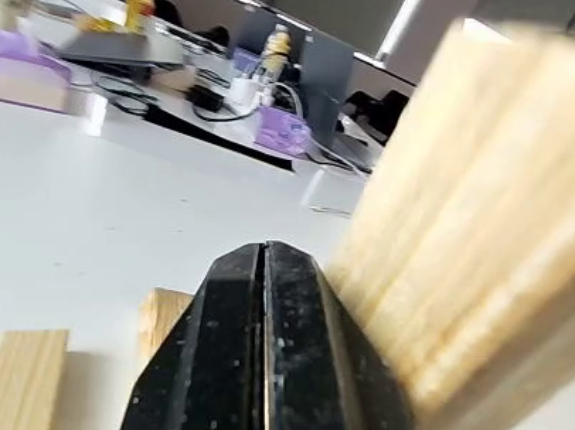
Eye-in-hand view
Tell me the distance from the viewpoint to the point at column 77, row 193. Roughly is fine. Around 41 centimetres
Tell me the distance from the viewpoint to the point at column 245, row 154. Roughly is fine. Around 75 centimetres
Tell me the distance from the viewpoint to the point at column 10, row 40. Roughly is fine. Around 52 centimetres
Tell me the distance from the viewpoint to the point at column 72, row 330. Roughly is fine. Around 27 centimetres
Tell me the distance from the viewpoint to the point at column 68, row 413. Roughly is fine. Around 22 centimetres
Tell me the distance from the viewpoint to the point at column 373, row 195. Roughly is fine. Around 9 centimetres
